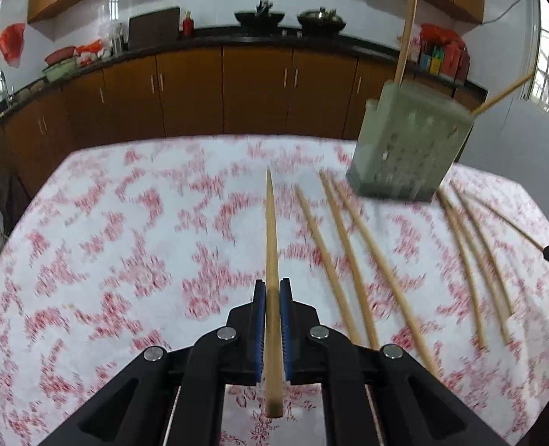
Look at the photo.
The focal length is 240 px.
* **the floral tablecloth located at (x=119, y=246) depth estimate:** 19.4 cm
* **the spot at pixel (x=432, y=101) camera distance:** 17.4 cm
